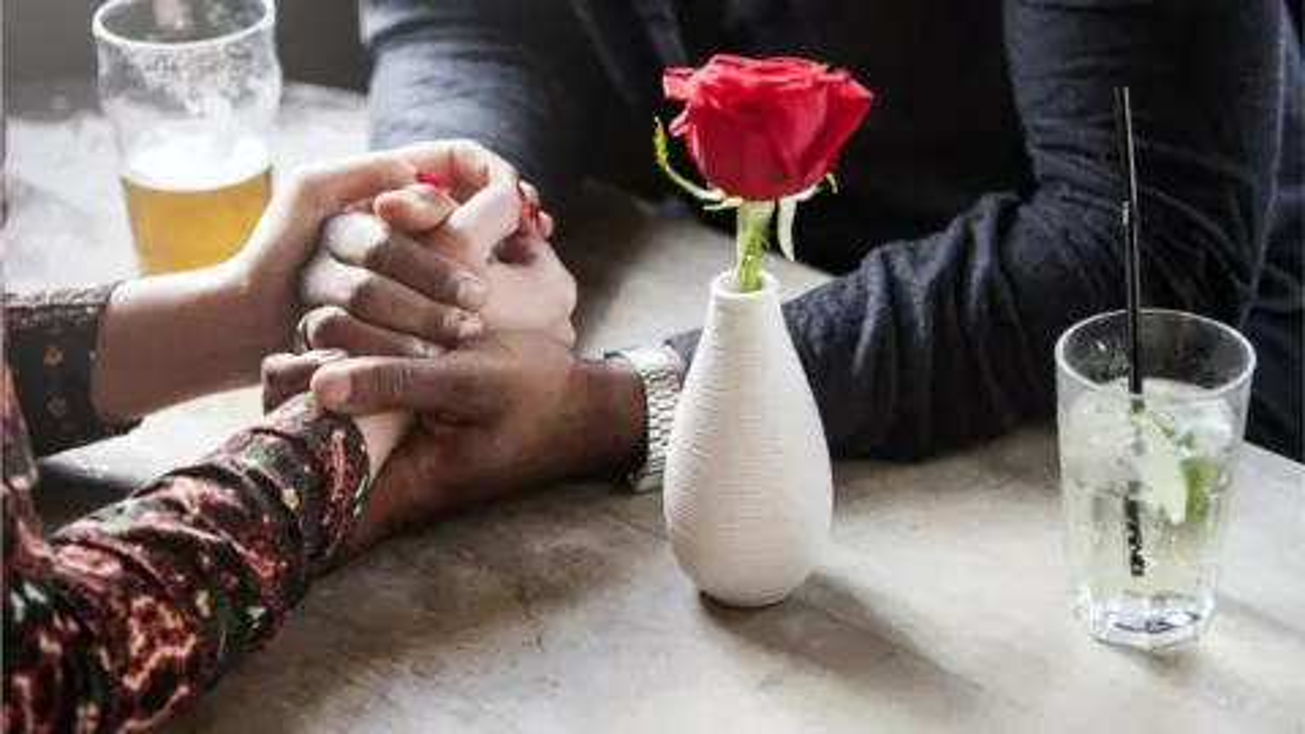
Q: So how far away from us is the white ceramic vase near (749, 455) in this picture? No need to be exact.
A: About 111 cm.
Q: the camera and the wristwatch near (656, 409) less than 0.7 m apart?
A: No.
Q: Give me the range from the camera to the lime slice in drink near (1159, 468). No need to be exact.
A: About 110 cm.
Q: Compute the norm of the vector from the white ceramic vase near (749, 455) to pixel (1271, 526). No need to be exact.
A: About 23 cm.
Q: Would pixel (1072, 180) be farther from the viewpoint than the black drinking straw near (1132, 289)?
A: Yes.
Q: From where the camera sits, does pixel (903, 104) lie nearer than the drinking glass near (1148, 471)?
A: No.
